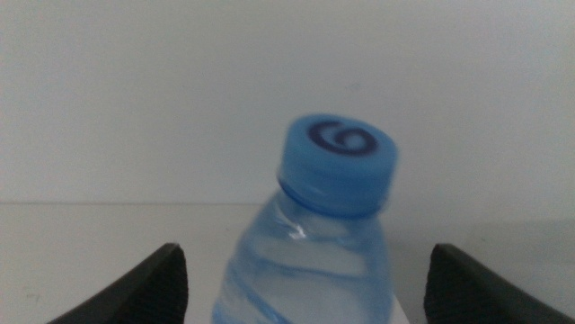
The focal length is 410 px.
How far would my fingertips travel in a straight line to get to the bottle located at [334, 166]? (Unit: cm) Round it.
23 centimetres

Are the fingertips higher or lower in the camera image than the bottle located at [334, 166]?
lower

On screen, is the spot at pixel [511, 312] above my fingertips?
no

